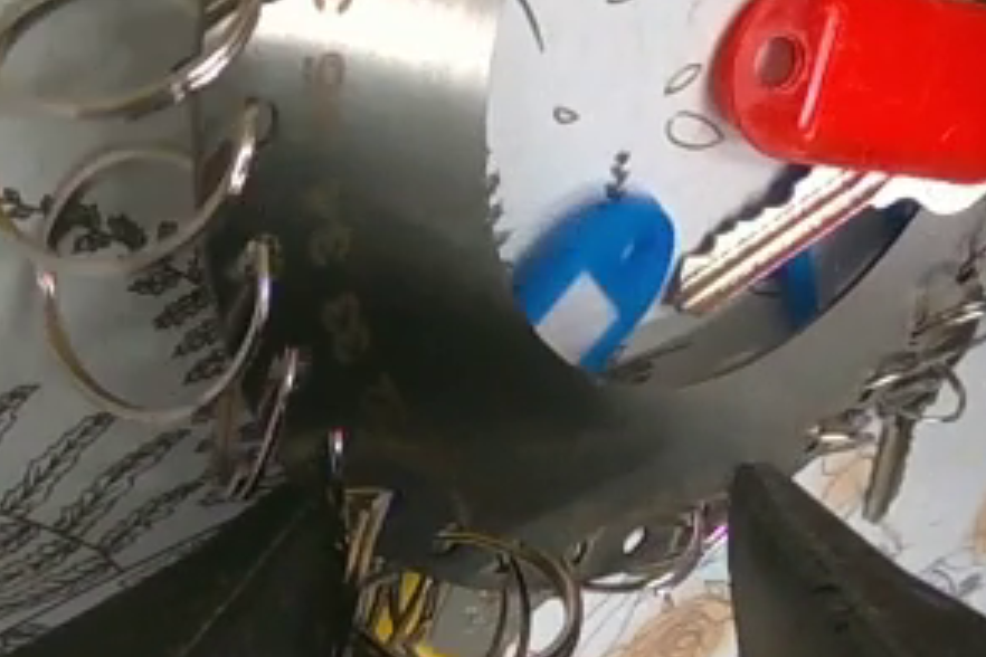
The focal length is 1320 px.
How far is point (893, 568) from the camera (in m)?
0.11
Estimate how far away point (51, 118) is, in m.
0.10
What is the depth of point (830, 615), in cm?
9.5
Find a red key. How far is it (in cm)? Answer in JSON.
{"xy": [866, 75], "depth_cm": 15.0}
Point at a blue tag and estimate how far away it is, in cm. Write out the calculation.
Pixel: (598, 269)
Opposite edges: (544, 340), (651, 202)
Apparent span = sqrt((651 - 544)^2 + (340 - 202)^2) = 175 px
True span ≈ 2.0 cm
Depth = focal length * true span / apparent span = 1320 * 2.0 / 175 = 15.1 cm
